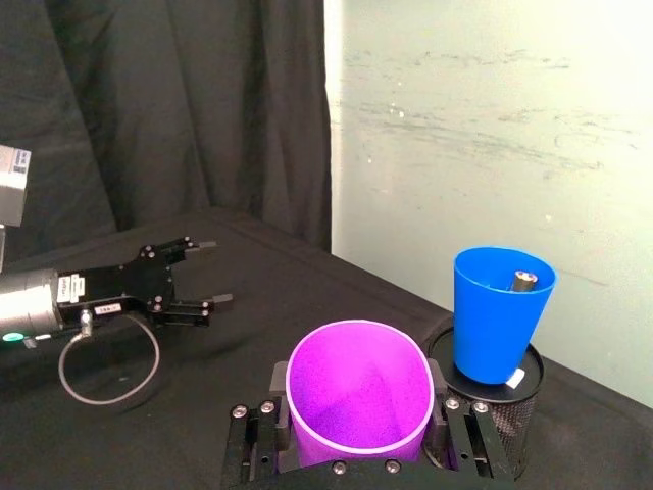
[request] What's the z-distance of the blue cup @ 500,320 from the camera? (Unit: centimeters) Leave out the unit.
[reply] 25
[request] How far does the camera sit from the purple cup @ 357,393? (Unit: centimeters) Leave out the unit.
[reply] 17
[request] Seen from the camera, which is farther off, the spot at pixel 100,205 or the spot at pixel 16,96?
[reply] spot at pixel 100,205
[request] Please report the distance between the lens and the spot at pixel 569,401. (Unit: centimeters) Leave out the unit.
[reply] 39
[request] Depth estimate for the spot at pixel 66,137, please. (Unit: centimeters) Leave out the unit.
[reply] 68
